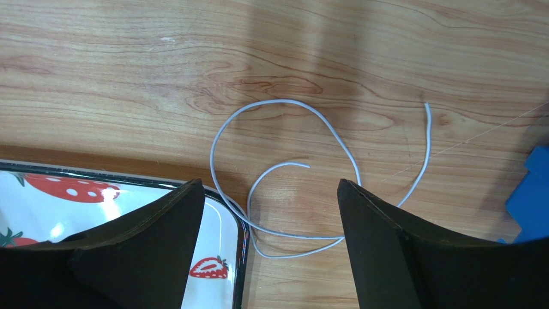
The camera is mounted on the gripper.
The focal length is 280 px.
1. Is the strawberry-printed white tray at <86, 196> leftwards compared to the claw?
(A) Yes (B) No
(A) Yes
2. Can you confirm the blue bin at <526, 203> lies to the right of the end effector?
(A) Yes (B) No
(A) Yes
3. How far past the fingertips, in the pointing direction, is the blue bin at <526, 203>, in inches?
0.5 inches
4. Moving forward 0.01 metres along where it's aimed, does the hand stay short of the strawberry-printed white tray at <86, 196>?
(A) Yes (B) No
(A) Yes
